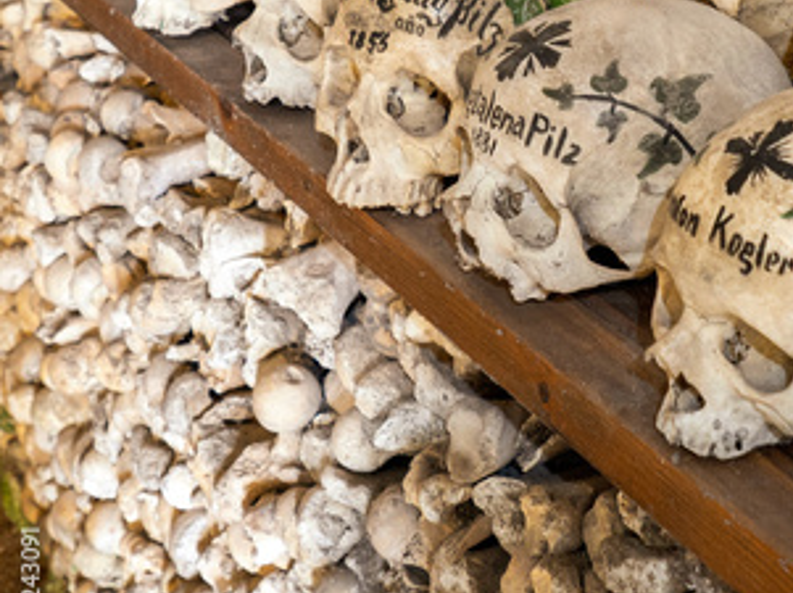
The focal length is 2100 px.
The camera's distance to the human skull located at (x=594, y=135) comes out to 104.7 cm.
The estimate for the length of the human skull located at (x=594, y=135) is 18.0 cm.
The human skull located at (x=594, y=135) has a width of 11.3 cm.
